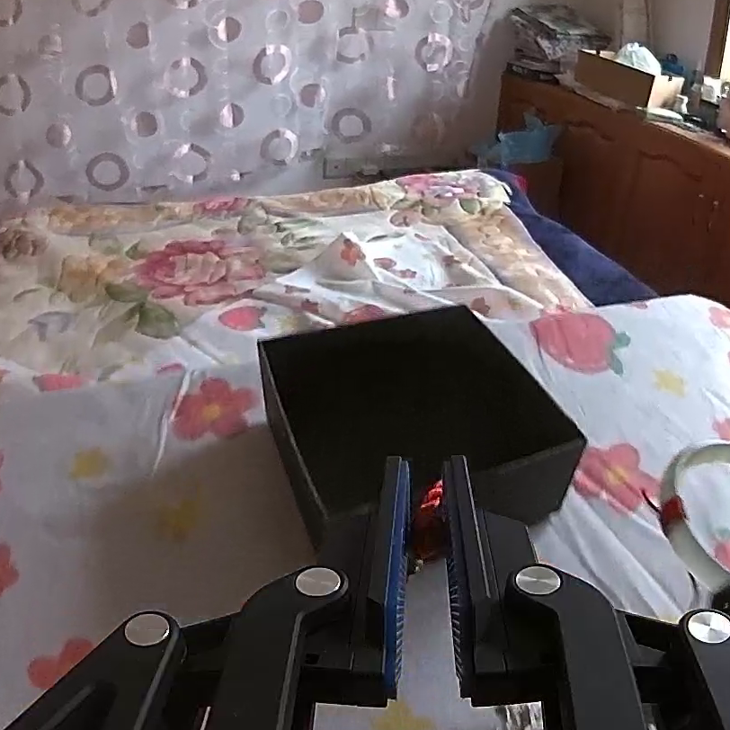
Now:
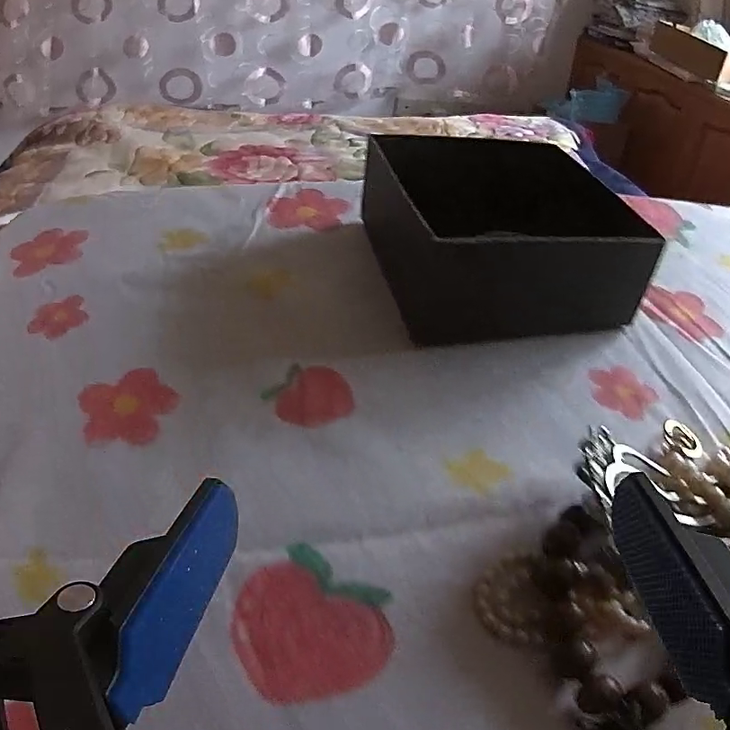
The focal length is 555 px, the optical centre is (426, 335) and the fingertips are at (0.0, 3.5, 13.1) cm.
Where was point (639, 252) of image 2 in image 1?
[557, 462]
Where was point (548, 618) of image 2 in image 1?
out of view
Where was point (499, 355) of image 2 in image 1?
[417, 582]
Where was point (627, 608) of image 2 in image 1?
out of view
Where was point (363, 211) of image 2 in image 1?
[267, 410]
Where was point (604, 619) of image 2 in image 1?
out of view
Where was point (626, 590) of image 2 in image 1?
out of view
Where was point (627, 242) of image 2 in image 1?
[541, 459]
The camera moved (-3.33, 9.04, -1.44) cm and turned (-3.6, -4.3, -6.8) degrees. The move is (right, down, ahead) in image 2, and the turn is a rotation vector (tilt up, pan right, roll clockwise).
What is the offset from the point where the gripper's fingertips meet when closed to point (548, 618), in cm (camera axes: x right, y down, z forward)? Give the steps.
In image 1: out of view, so can't triangulate
Estimated depth ≈ 15.0 cm
Right of the camera ≈ 3.7 cm
Down from the camera ≈ 8.6 cm
From the fingertips = (right, down, depth) - fingertips = (3.7, 8.6, 15.0) - (0.0, 3.5, 13.1) = (3.7, 5.1, 1.9) cm
Between the fingers? no
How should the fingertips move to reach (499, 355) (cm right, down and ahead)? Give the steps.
In image 1: (417, 582)
Lens distortion: too large to triangulate
Estimated depth ≈ 26.0 cm
Right of the camera = (x - centre x) * depth / focal length = (499 - 426) * 26.0 / 555 = 3.4 cm
Down from the camera = (y - centre y) * depth / focal length = (355 - 335) * 26.0 / 555 = 0.9 cm
From the fingertips = (right, down, depth) - fingertips = (3.4, 0.9, 26.0) - (0.0, 3.5, 13.1) = (3.4, -2.6, 12.9) cm
Between the fingers? no
